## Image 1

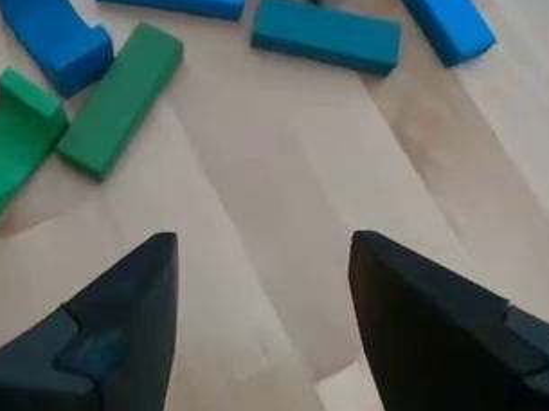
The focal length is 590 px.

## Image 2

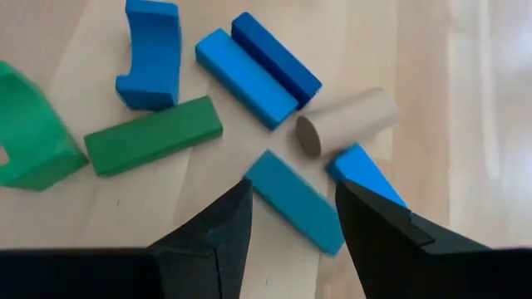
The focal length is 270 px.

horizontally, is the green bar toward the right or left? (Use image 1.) left
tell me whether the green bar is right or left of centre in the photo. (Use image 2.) left
